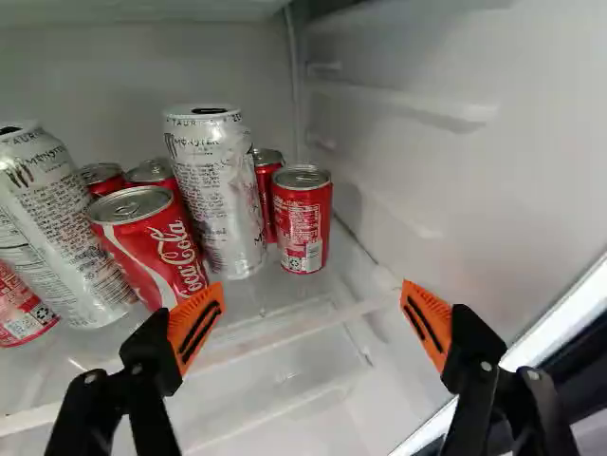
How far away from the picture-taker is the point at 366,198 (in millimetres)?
258

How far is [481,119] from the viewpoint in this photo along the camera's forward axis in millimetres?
131

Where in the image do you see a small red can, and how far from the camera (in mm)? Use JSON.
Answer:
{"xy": [303, 221], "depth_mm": 207}

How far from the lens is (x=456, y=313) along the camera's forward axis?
0.411ft

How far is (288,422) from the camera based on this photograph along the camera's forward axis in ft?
1.417

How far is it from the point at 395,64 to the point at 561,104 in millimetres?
119

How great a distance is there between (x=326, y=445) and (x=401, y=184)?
0.481 meters

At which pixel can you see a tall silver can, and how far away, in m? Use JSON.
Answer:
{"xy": [219, 190], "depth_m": 0.182}

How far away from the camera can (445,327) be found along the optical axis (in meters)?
0.124

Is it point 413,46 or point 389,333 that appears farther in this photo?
point 389,333

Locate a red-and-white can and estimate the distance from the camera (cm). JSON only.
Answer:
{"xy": [152, 244], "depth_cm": 16.0}

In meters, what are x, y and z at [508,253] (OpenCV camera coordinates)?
(0.119, 0.009, 0.135)

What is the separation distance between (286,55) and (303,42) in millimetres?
30

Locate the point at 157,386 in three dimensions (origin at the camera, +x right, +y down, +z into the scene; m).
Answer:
(-0.069, 0.066, 0.099)

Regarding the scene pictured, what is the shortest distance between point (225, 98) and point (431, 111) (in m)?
0.285

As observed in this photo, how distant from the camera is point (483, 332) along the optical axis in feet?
0.383

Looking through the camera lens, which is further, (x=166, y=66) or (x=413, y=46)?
(x=166, y=66)

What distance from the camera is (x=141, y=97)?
283mm

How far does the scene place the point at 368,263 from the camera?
0.271m
